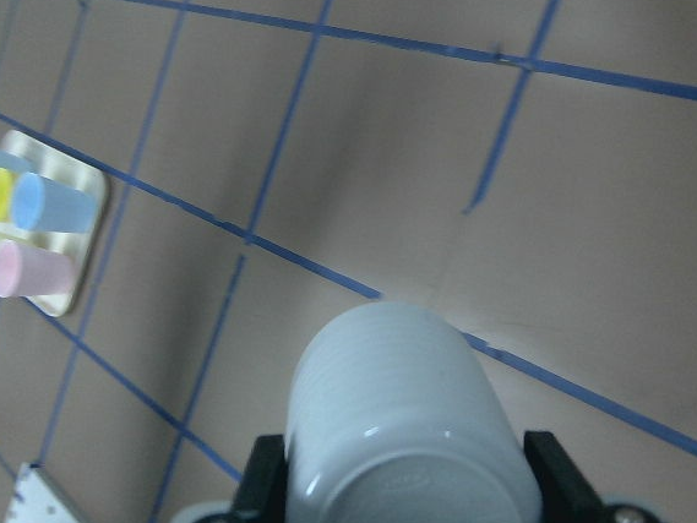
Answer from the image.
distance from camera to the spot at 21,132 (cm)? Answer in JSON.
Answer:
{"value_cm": 94.0}
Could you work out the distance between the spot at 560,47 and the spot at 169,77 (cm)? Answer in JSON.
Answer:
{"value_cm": 50.4}
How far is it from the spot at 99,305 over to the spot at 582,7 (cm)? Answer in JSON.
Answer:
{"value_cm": 67.4}
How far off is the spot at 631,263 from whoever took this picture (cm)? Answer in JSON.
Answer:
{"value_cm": 41.5}
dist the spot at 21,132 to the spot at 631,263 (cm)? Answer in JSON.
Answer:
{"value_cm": 93.8}
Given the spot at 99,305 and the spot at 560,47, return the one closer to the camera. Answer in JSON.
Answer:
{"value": "spot at 560,47"}
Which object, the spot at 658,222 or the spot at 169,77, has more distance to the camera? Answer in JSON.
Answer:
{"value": "spot at 169,77"}
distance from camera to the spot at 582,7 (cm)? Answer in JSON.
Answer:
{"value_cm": 45.5}
